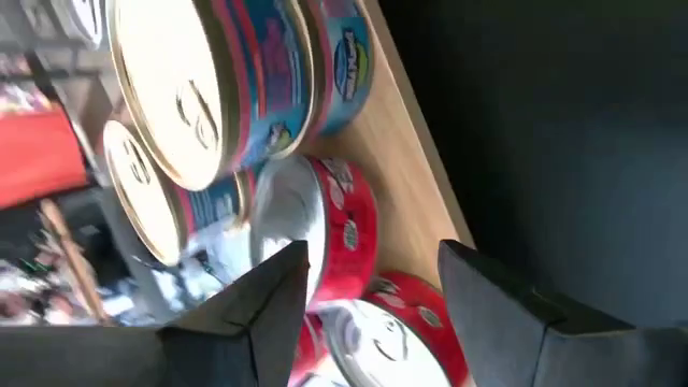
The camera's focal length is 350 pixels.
how far forward must the claw go to be level with the red-sided tin at pixel (327,232)
Options: 2cm | 5cm | 3cm | 7cm
5cm

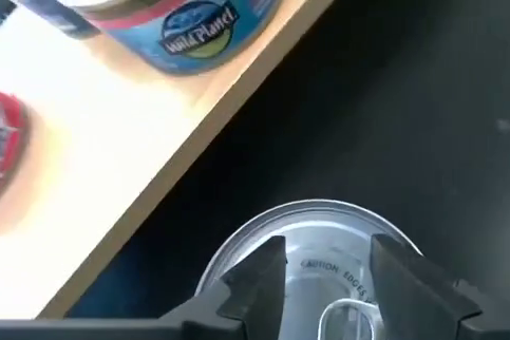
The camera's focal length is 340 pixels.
how far forward must the claw go to be level with the blue label at pixel (190,26)
Options: 13cm | 7cm | 4cm | 2cm
4cm

